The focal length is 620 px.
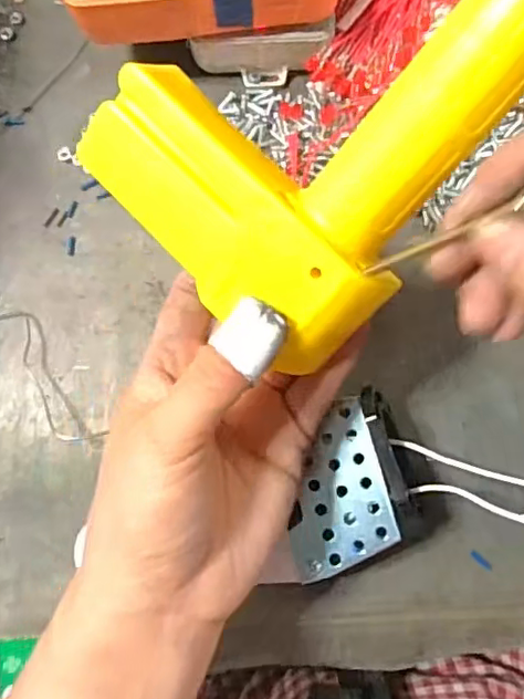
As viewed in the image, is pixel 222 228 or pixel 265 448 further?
pixel 265 448

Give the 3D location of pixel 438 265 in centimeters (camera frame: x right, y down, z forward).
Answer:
(5.2, -2.5, 17.8)

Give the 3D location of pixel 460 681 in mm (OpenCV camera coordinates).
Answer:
(107, 177, 342)

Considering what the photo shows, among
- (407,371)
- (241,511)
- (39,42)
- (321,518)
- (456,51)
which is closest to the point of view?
(456,51)

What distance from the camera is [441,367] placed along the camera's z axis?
29.5cm

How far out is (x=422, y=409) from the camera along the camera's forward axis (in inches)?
11.42

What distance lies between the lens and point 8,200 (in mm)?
324

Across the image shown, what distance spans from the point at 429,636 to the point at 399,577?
1.26 inches

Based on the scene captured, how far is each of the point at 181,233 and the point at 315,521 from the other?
13.1 cm

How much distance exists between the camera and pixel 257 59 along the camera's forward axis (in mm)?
312

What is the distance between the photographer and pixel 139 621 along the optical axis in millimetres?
205

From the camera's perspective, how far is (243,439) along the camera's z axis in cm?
23.2

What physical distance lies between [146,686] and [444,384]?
0.174 metres

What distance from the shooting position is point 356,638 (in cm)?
28.9

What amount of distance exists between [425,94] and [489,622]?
226mm

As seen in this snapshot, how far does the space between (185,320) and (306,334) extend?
0.178ft

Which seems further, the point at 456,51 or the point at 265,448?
the point at 265,448

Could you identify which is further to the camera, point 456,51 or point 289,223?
point 289,223

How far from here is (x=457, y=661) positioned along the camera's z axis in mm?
368

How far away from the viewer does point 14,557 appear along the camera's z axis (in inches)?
11.47

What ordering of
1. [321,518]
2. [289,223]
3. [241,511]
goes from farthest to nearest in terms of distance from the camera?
[321,518] → [241,511] → [289,223]

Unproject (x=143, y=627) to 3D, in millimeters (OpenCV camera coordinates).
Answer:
(-37, 87, 206)

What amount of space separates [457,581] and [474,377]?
9.0 cm
